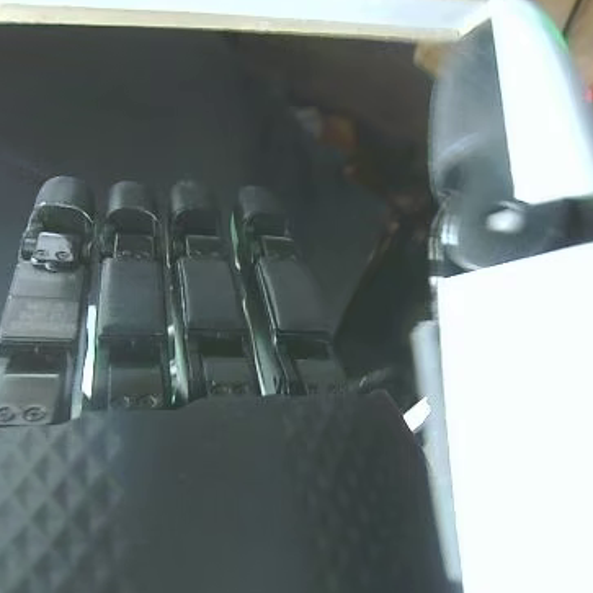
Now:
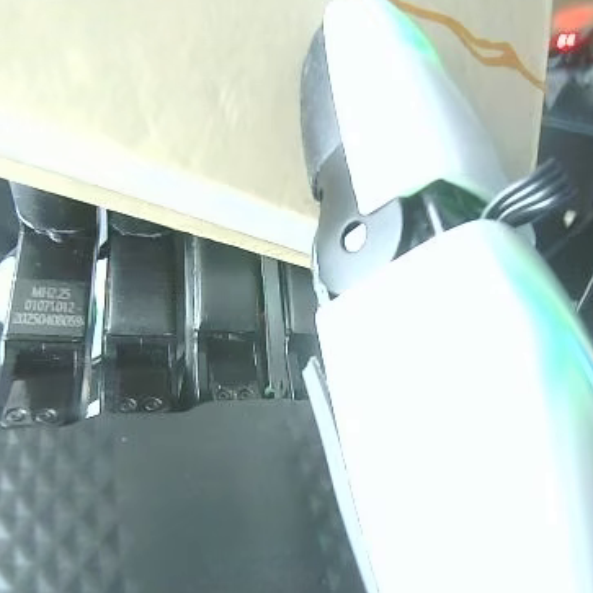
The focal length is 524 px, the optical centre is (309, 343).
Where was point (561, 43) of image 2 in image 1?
out of view
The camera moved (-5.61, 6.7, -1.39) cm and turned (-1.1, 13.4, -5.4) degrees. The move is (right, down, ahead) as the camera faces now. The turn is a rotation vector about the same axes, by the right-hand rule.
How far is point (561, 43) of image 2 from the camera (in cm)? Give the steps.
Match in image 1: out of view, so can't triangulate
Estimated depth ≈ 40.8 cm
